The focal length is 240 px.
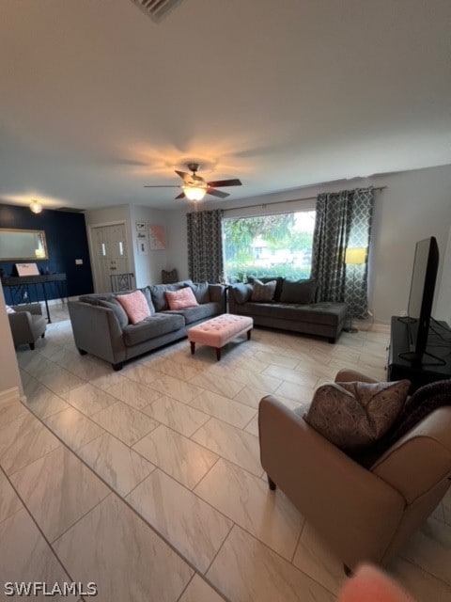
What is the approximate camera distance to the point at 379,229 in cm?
376

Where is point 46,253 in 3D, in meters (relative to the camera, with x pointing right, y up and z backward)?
(-4.49, 1.19, -5.99)

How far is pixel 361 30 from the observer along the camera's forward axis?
4.09ft

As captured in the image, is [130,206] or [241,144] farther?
[130,206]

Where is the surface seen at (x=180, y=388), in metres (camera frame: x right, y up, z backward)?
(-0.45, -0.87, -2.38)

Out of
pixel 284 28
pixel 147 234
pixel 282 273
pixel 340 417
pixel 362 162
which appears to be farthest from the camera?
pixel 147 234

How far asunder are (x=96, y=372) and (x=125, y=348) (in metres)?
0.41

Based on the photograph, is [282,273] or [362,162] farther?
[282,273]

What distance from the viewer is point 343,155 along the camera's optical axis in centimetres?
286

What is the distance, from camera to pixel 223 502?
4.27 feet

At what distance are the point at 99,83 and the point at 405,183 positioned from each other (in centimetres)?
398

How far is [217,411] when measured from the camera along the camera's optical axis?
6.65ft

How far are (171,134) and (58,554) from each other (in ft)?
9.76

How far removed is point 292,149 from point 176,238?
4.02m

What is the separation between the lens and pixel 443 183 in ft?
10.8

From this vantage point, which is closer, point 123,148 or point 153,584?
point 153,584

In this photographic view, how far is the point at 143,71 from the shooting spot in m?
1.49

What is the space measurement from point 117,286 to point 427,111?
6.21 metres

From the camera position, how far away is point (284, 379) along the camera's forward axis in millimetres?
2510

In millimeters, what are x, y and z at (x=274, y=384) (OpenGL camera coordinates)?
(500, -842, -2420)

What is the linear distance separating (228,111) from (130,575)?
2865 mm

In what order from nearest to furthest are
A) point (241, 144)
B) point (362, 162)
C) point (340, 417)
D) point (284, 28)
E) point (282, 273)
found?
point (340, 417)
point (284, 28)
point (241, 144)
point (362, 162)
point (282, 273)

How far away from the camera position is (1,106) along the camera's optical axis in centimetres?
178
